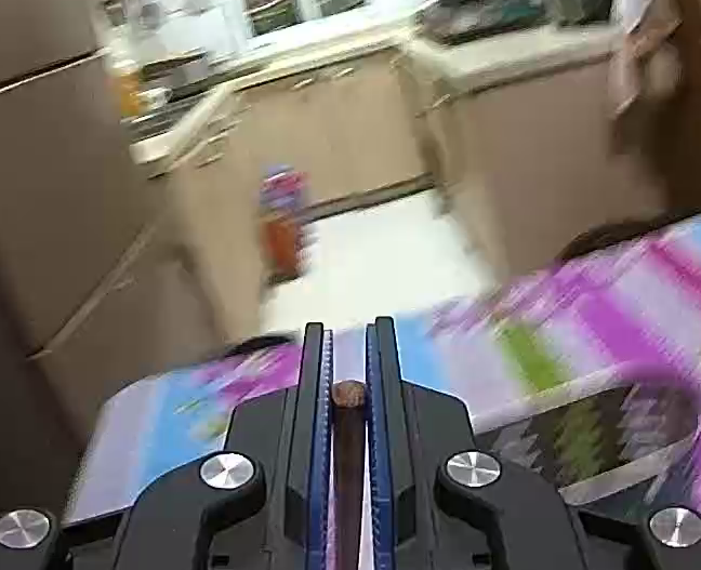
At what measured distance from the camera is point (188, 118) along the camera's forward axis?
2.285 meters

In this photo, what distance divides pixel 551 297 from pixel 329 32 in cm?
299.0

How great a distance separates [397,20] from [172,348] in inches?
102.17

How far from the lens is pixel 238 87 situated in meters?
3.024

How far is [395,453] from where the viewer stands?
91mm

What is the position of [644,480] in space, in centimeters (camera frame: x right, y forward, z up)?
(13.8, 28.7, -9.8)

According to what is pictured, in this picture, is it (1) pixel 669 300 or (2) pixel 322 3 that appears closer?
(1) pixel 669 300

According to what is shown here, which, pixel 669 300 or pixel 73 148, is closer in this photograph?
pixel 669 300

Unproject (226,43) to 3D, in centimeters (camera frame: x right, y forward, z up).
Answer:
(-66.6, 333.8, 127.0)

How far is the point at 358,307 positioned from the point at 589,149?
104.2 cm

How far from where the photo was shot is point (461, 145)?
79.44 inches

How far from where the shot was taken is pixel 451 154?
2250mm

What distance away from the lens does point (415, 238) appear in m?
2.848

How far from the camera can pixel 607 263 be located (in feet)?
2.400

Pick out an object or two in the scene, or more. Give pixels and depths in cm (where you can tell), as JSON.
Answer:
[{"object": "brown chopstick", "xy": [342, 565]}, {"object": "blue perforated holder", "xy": [607, 435], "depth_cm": 35.2}]

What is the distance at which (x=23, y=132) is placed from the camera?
87.3 cm

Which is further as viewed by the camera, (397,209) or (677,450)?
(397,209)
